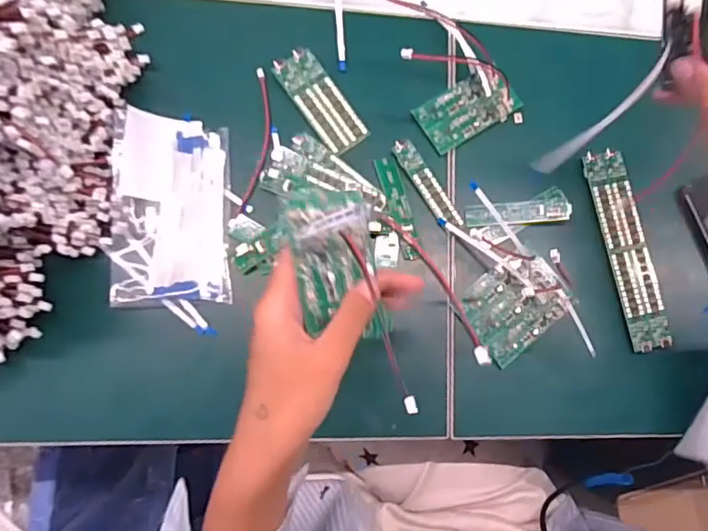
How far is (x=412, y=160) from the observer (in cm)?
43.5

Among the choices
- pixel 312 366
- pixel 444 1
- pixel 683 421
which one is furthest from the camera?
pixel 444 1

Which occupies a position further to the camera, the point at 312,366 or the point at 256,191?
the point at 256,191

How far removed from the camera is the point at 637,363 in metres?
0.39

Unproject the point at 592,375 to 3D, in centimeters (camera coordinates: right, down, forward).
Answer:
(19.4, 8.9, 40.2)

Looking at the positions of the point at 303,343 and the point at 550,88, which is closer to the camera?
the point at 303,343

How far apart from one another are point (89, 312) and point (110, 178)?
0.321ft

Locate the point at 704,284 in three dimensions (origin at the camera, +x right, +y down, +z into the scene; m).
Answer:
(0.296, 0.015, 0.407)

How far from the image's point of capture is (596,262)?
416 millimetres

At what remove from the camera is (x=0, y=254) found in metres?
0.41

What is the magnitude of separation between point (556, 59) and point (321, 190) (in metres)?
0.26

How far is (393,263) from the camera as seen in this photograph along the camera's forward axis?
0.42 m

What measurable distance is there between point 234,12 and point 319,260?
0.899ft

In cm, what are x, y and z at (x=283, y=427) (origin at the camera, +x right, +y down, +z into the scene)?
(-3.3, 8.1, 27.2)

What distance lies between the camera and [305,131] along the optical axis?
0.45m

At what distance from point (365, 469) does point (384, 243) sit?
0.23 m

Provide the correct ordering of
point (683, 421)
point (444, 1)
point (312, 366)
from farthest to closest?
point (444, 1) → point (683, 421) → point (312, 366)

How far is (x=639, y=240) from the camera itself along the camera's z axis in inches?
16.10

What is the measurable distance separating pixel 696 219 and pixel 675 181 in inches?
1.47

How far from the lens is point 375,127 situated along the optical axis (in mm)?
448

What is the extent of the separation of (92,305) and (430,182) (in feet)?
0.87

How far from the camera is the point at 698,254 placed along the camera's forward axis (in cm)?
41.2

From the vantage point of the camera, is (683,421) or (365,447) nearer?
(683,421)
